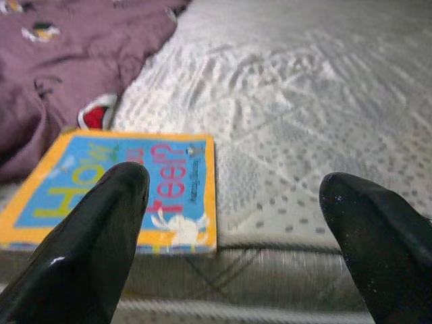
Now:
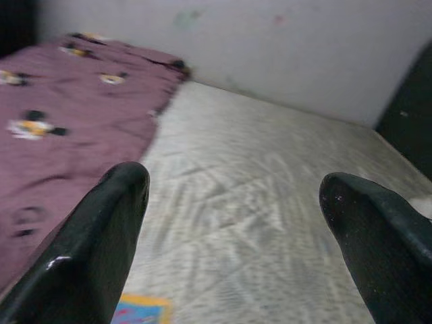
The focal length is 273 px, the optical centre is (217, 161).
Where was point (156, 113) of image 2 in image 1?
[174, 15]
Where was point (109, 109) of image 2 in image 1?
[121, 14]
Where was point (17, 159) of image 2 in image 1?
[30, 52]
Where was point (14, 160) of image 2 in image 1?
[26, 53]
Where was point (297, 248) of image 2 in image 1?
[362, 92]
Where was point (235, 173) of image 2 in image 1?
[271, 46]
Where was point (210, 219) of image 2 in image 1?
[250, 78]
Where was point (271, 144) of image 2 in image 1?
[308, 23]
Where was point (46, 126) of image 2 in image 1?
[56, 31]
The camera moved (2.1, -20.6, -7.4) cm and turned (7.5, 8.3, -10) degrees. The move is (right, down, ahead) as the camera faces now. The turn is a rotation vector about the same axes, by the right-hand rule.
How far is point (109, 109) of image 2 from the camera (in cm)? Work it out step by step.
Match in image 1: (121, 14)
Lens distortion: small
Without the rotation = (121, 14) rotated by (-7.5, -8.3, 10) degrees = (106, 33)
Parallax in y = 33 - 109 = -76 px
Pixels from centre = 33 - 161 = -128 px
Depth = (focal length × move down - pixels from centre × move ahead) / parallax = (273 × (-20.6) - (-128) × (-7.4)) / (-76) = (-5623.8 - 947.2) / (-76) = -6571 / (-76) = 86.5 cm
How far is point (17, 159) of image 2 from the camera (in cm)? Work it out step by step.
Match in image 1: (30, 52)
Lens distortion: small
Without the rotation = (30, 52) rotated by (-7.5, -8.3, 10) degrees = (-1, 46)
Parallax in y = 46 - 159 = -113 px
Pixels from centre = 46 - 161 = -115 px
Depth = (focal length × move down - pixels from centre × move ahead) / parallax = (273 × (-20.6) - (-115) × (-7.4)) / (-113) = (-5623.8 - 851) / (-113) = -6474.8 / (-113) = 57.3 cm
